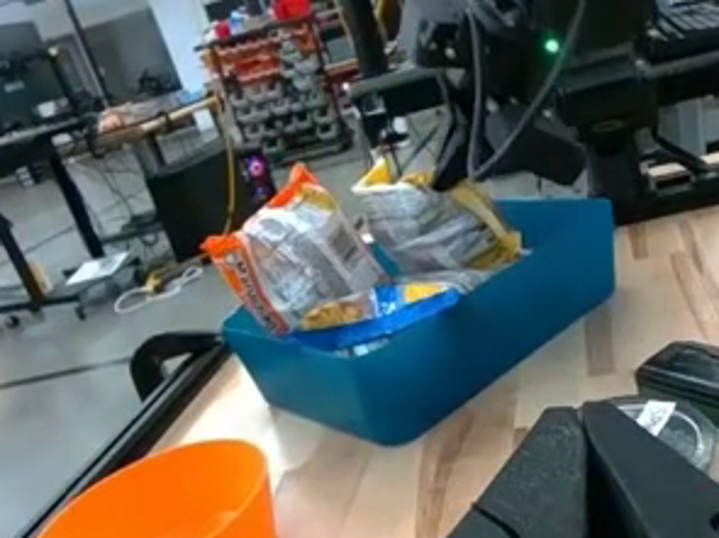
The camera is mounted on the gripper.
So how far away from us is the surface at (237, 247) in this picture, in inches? 22.6 inches.
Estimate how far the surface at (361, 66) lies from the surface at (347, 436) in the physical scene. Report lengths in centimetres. ~92.8 centimetres
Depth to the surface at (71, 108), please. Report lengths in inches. I'd say 174.9 inches.
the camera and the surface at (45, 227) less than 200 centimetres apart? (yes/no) no
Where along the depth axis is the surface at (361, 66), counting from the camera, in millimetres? The surface at (361, 66) sits about 1330 millimetres away.
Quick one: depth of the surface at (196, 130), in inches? Looks like 205.3 inches.
